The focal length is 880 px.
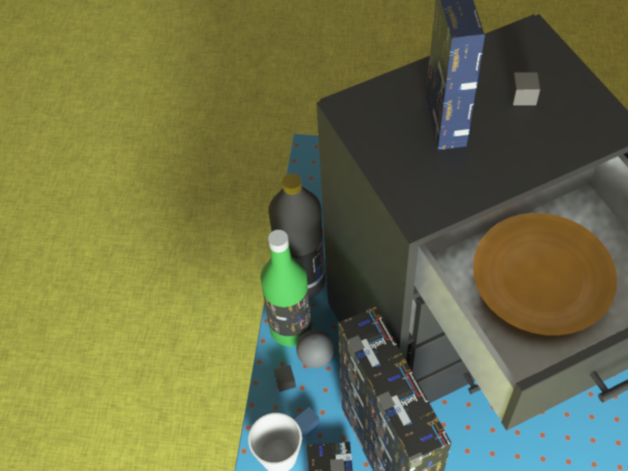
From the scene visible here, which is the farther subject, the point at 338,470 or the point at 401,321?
the point at 338,470

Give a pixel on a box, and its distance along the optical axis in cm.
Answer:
[454, 70], 98.5 cm

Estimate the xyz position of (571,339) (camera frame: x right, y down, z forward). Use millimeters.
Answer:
(323, 131, 1099)

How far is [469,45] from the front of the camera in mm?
955

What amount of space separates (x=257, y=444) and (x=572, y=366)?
0.639m

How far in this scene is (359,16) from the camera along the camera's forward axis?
2894mm

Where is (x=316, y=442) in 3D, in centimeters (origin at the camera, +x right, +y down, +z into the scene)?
(0.5, 34.8, 147.4)

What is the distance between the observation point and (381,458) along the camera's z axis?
131.7cm

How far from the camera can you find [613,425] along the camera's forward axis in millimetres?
1468

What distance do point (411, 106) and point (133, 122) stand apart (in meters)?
1.695

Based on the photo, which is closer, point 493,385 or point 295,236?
point 493,385

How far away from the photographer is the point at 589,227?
1188mm

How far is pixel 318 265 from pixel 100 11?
5.842ft

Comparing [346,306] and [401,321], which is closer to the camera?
[401,321]

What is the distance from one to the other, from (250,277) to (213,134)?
1.702ft

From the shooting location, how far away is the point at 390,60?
2781 mm

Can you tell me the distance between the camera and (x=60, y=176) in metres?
2.583

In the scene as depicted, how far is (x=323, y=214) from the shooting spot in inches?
53.92
